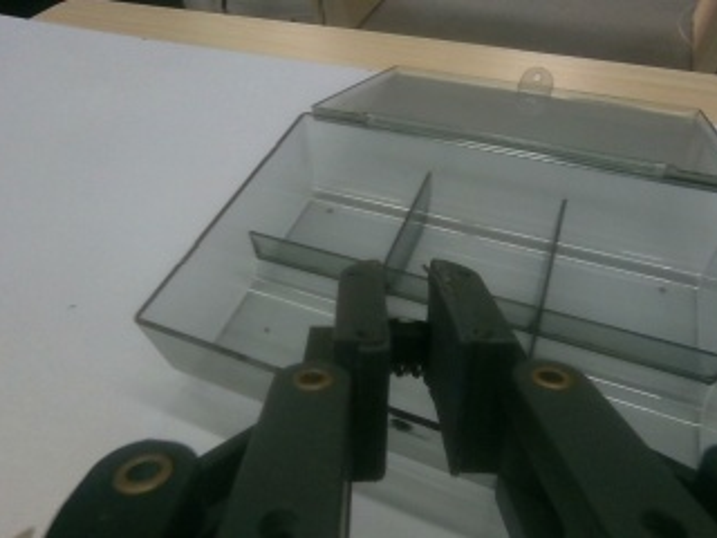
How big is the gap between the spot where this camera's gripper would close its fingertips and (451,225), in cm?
12.2

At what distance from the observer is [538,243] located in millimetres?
215

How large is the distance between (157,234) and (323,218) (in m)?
0.085

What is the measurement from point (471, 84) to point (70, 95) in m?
0.276

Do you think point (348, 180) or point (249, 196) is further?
point (348, 180)

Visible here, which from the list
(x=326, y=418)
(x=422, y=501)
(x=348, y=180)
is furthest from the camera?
(x=348, y=180)

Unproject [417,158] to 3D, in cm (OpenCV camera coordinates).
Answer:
(2.7, -5.0, 21.8)

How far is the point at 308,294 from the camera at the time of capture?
0.211 m

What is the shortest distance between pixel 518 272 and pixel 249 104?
0.677ft

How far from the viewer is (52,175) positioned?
283 millimetres

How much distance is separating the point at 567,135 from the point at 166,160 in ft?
0.740

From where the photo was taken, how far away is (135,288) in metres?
0.224

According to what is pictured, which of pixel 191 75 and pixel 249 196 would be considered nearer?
pixel 249 196

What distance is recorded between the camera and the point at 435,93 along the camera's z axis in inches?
11.50

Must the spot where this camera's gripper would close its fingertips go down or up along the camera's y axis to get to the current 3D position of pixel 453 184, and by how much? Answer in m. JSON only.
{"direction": "up", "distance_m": 0.047}

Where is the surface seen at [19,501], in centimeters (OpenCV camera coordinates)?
(-11.7, 8.0, 16.7)

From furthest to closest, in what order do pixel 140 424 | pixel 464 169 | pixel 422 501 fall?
pixel 464 169 > pixel 140 424 > pixel 422 501

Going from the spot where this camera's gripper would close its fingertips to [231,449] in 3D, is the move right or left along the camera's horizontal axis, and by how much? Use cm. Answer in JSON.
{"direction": "left", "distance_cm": 2.7}

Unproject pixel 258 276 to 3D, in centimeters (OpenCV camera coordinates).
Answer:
(-4.4, 0.3, 21.8)

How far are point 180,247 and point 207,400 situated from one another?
8.6cm

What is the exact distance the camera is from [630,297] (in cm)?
19.8

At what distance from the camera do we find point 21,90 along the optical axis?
351 mm

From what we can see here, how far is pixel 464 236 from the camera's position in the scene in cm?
22.4

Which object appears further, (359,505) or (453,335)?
(359,505)

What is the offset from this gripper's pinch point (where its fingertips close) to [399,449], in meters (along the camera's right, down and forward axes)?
(0.003, 0.048, 0.040)

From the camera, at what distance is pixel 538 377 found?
7.2 centimetres
